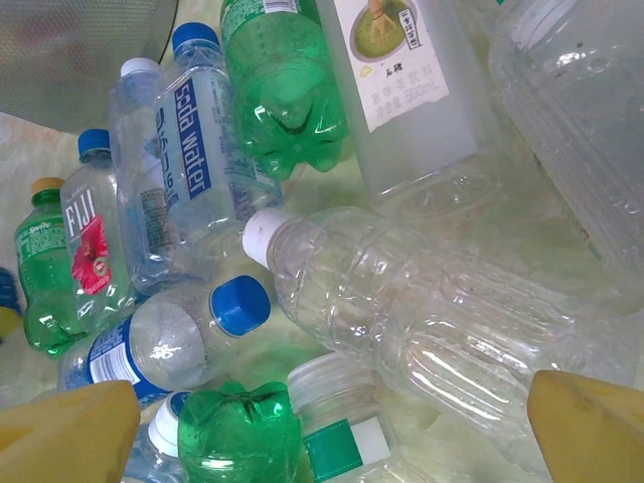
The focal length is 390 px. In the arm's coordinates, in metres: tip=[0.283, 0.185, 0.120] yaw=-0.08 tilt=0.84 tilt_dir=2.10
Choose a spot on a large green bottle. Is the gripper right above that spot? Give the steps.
Large green bottle: at (287, 91)
Spot straight below the gripper: (409, 375)
Gap right in the image ≈ -0.051 m
Gap up in the image ≈ 0.128 m
Image right, in the arm's axes = (cos(yaw), sin(yaw)) = (cos(-0.08), sin(-0.08)) = (0.997, -0.080)
Image up, in the arm's axes = (-sin(yaw), cos(yaw)) = (0.080, 0.997)
Move = gap right · image right + gap up · image up = -0.051 · (0.997, -0.080) + 0.128 · (0.080, 0.997) = (-0.041, 0.132) m
Target = tip + move = (0.283, 0.185) + (-0.041, 0.132) = (0.242, 0.317) m
Distance to move = √((-0.041)² + 0.132²) = 0.138 m
Lined up (within 0.02 m)? 0.138 ≥ 0.02, so no
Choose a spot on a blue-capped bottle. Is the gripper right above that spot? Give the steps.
Blue-capped bottle: at (172, 336)
Spot straight below the gripper: (409, 375)
Gap right in the image ≈ -0.137 m
Gap up in the image ≈ 0.014 m
Image right, in the arm's axes = (cos(yaw), sin(yaw)) = (cos(-0.08), sin(-0.08)) = (0.997, -0.080)
Image up, in the arm's axes = (-sin(yaw), cos(yaw)) = (0.080, 0.997)
Move = gap right · image right + gap up · image up = -0.137 · (0.997, -0.080) + 0.014 · (0.080, 0.997) = (-0.135, 0.025) m
Target = tip + move = (0.283, 0.185) + (-0.135, 0.025) = (0.148, 0.210) m
Distance to move = √((-0.135)² + 0.025²) = 0.137 m
Lined up (within 0.02 m)? 0.137 ≥ 0.02, so no
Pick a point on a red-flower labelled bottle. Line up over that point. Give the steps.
Red-flower labelled bottle: at (90, 240)
Spot straight below the gripper: (409, 375)
Gap right in the image ≈ -0.222 m
Gap up in the image ≈ 0.079 m
Image right, in the arm's axes = (cos(yaw), sin(yaw)) = (cos(-0.08), sin(-0.08)) = (0.997, -0.080)
Image up, in the arm's axes = (-sin(yaw), cos(yaw)) = (0.080, 0.997)
Move = gap right · image right + gap up · image up = -0.222 · (0.997, -0.080) + 0.079 · (0.080, 0.997) = (-0.215, 0.097) m
Target = tip + move = (0.283, 0.185) + (-0.215, 0.097) = (0.068, 0.282) m
Distance to move = √((-0.215)² + 0.097²) = 0.236 m
Lined up before the move (within 0.02 m)? 0.236 ≥ 0.02, so no
